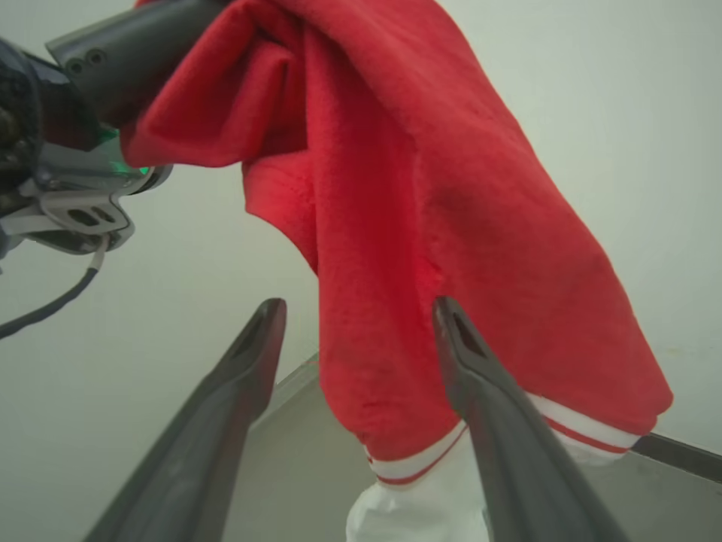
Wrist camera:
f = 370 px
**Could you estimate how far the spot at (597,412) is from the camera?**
roughly 13.5 cm

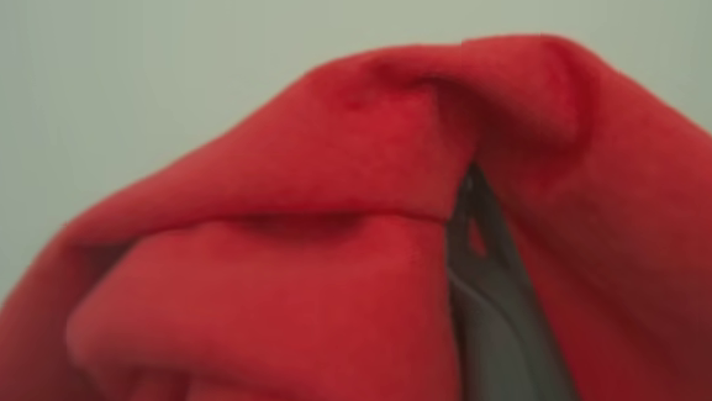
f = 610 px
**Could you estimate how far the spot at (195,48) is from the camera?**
roughly 37.0 cm

